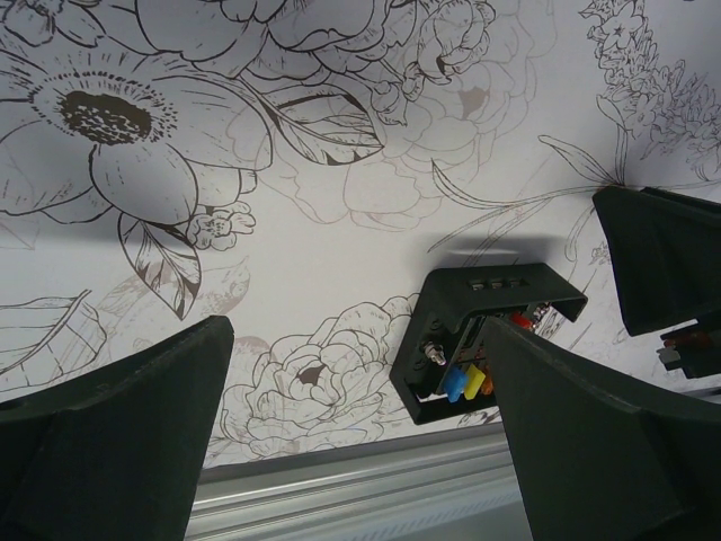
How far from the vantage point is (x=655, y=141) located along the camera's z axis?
236 mm

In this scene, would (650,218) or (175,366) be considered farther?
(650,218)

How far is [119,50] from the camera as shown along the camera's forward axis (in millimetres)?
120

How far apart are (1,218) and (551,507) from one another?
17.1cm

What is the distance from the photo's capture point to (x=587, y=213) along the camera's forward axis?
0.819 ft

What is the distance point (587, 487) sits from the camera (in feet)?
0.273

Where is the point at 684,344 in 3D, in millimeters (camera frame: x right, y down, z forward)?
(144, 32, 195)

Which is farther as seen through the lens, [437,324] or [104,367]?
[437,324]

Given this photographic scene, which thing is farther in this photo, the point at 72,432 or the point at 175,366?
the point at 175,366

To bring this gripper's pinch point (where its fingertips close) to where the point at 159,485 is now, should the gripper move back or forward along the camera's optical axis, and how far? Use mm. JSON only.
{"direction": "back", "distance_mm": 50}

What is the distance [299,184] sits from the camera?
167 millimetres

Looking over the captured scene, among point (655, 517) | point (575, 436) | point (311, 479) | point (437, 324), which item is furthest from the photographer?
point (311, 479)

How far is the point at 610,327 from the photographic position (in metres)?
0.351

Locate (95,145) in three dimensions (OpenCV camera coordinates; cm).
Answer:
(-8.0, -3.8, 13.2)

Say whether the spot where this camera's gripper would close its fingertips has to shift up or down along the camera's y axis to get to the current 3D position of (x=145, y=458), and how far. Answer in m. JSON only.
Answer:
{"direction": "down", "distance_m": 0.022}

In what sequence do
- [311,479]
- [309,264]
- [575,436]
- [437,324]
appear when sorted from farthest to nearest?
[311,479] > [437,324] > [309,264] > [575,436]

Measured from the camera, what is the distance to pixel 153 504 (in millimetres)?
97

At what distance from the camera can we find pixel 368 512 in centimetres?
36.7

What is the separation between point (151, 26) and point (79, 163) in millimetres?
46

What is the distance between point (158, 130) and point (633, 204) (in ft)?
0.707

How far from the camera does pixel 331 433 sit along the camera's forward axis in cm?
28.0

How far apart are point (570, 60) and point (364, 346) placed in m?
0.165

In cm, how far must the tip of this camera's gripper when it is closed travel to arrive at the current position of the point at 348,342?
8.5

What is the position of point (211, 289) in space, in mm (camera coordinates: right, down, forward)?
(-61, 7, 179)

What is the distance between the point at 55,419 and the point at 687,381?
25.64 inches

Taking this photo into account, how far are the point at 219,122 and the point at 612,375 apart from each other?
131 mm

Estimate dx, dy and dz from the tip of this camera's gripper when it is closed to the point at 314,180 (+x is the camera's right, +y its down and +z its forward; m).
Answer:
(-0.011, -0.053, 0.019)
